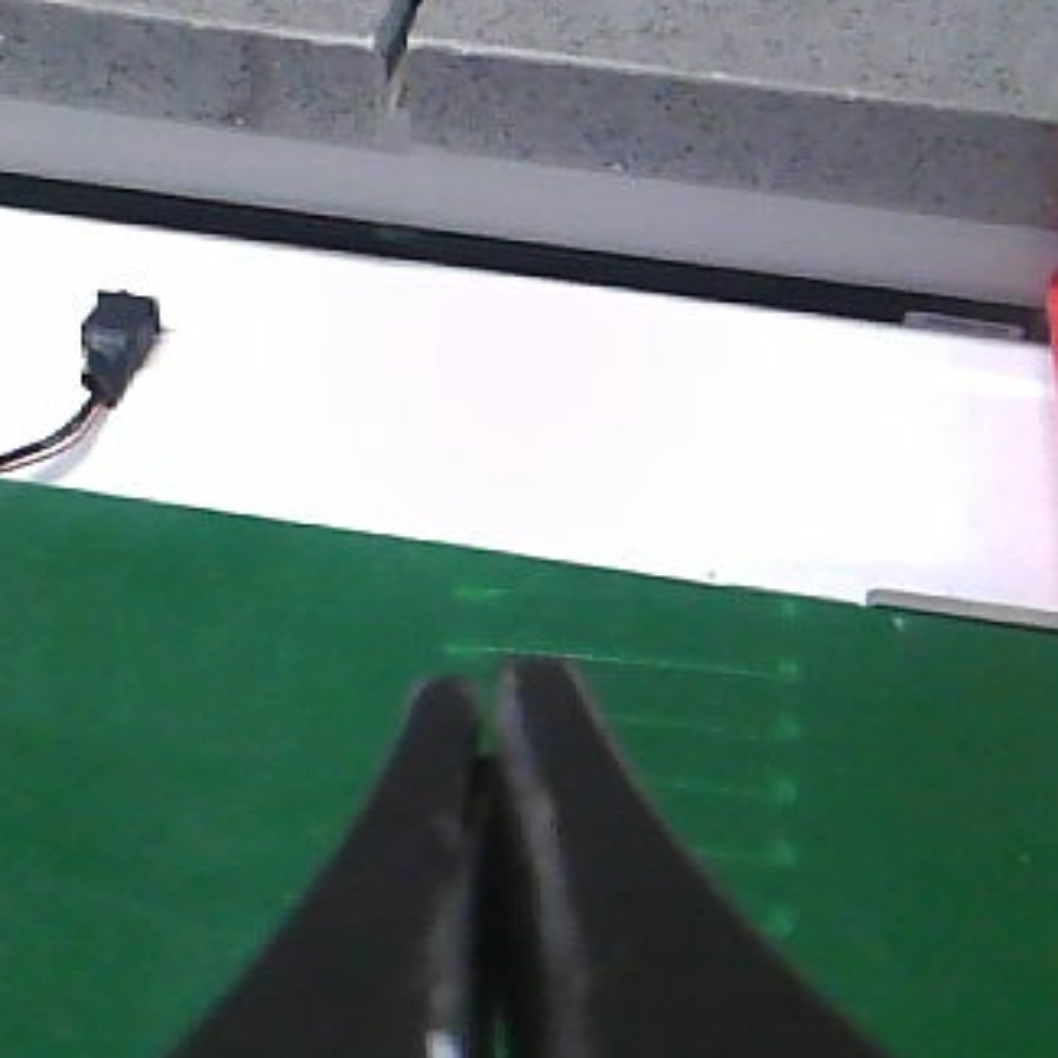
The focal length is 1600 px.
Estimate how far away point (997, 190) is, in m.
0.48
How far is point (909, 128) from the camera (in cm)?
47.4
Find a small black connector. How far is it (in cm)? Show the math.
Location: (122, 330)
Edge pixels: (92, 389), (137, 299)
Size in pixels = √((137 - 92)² + (389 - 299)²) = 101 px
Actual size ≈ 3.4 cm
Distance = focal length × actual size / size in pixels = 1600 × 3.4 / 101 = 53.9 cm
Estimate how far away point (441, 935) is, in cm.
8.0
